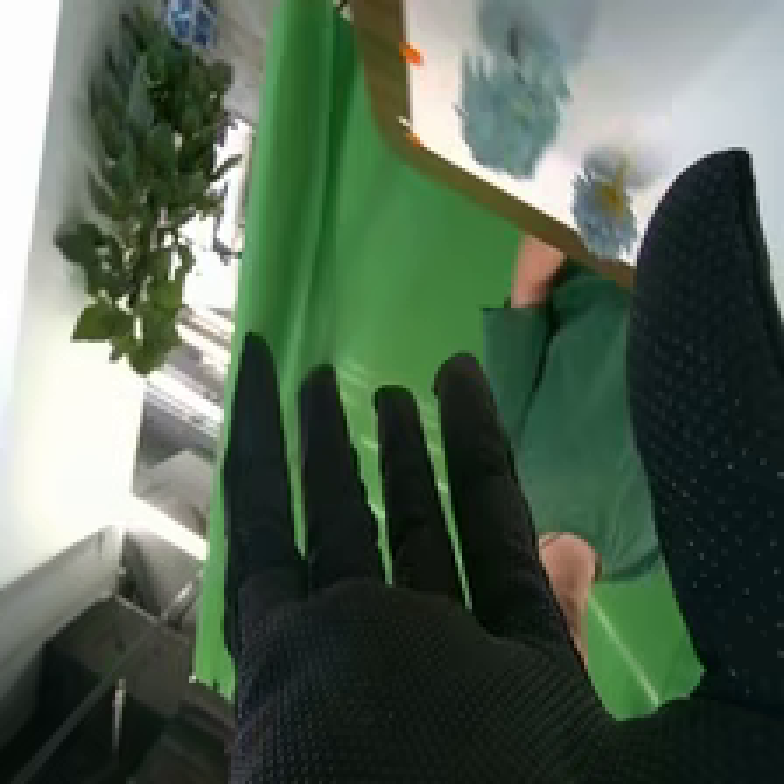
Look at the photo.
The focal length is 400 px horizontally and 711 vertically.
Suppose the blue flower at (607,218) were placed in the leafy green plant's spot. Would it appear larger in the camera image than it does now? No.
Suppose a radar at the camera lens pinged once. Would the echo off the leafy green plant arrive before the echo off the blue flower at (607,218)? No.
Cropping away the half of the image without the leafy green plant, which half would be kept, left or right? Left.
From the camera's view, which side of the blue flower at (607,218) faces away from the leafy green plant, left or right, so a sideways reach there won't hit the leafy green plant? Right.
